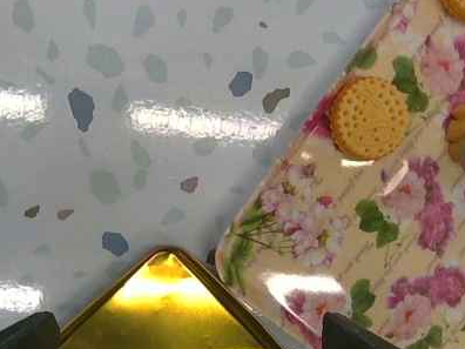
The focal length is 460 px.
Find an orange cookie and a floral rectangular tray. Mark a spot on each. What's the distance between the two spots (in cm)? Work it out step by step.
Orange cookie: at (371, 118), depth ~ 26.4 cm
Floral rectangular tray: at (395, 241), depth ~ 29.3 cm
Difference across the image ~ 7.5 cm
Depth difference = 29.3 - 26.4 = 2.9 cm
Straight-line distance = sqrt(difference across the image**2 + depth difference**2) = sqrt(7.5**2 + 2.9**2) = 8.0 cm
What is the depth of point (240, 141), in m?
0.262
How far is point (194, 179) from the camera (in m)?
0.259
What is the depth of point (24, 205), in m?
0.239
